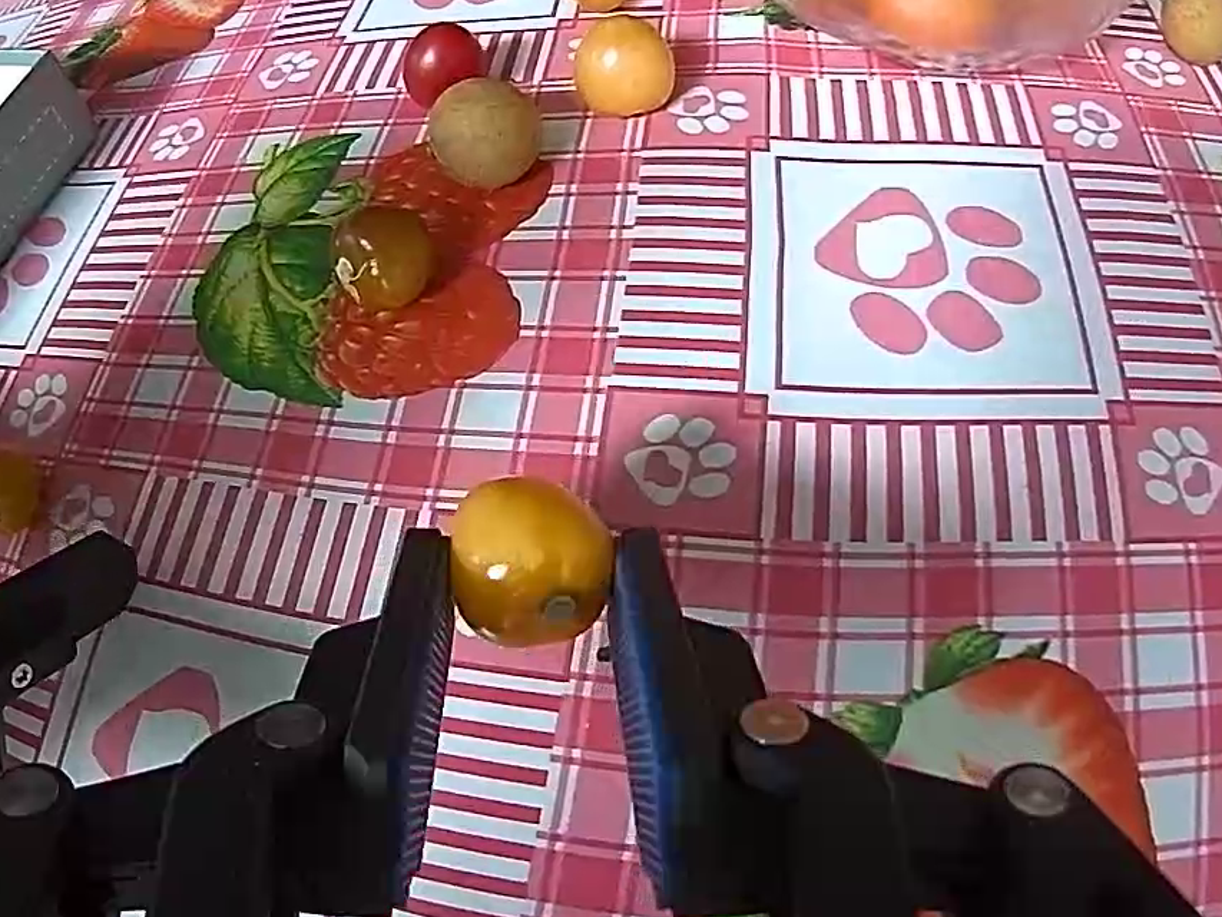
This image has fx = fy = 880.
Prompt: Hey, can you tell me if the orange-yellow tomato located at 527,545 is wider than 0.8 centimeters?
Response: yes

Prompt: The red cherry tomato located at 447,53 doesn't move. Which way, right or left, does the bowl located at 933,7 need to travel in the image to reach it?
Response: left

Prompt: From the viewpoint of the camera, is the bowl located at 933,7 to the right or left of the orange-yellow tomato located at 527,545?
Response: right

